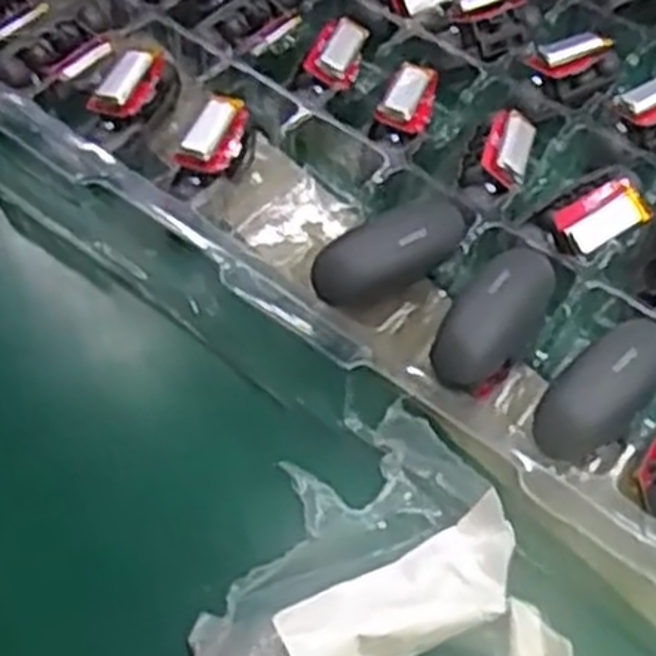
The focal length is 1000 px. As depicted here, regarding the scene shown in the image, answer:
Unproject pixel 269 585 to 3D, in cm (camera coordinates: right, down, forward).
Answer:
(-1.5, 6.9, 28.7)

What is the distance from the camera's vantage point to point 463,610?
265 millimetres

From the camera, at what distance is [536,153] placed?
1.338 feet

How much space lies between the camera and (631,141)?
414mm

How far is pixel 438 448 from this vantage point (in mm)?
284

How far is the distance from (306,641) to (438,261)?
0.15 metres

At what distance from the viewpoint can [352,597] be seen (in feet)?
0.89

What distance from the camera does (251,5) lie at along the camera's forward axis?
1.442 feet

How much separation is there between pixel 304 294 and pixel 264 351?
0.02m

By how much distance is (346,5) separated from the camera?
0.44 metres

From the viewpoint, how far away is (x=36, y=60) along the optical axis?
41.6 cm

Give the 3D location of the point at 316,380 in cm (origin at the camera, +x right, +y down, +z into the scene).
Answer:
(-0.3, 1.7, 35.5)

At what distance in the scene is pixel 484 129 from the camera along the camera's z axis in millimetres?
413

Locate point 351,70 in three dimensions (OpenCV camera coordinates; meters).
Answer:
(0.010, -0.110, 0.419)

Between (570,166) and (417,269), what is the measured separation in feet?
0.30
